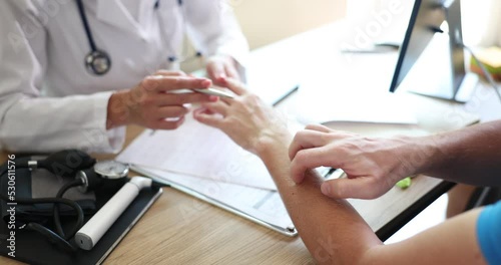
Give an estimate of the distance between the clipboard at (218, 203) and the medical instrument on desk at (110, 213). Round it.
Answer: 15cm
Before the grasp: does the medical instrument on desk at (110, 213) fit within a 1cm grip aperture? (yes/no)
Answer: no
